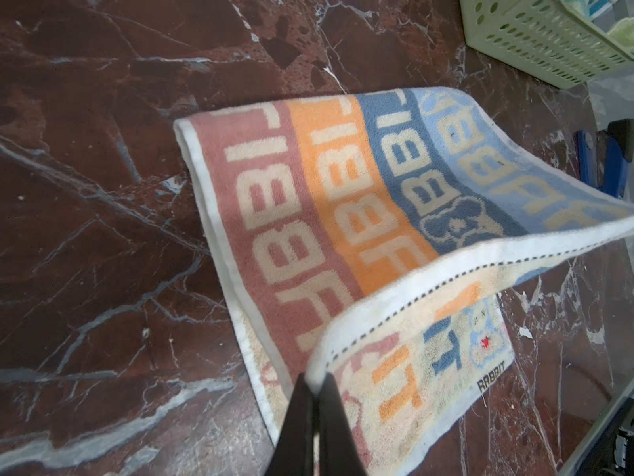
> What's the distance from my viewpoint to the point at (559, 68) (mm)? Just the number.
381
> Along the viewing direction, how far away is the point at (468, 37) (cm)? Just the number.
32.2
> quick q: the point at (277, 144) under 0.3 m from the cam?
yes
